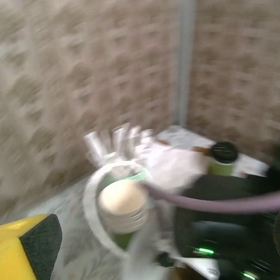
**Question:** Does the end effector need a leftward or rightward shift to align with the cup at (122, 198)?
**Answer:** Left.

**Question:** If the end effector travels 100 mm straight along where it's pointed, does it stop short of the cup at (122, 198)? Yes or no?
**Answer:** Yes.

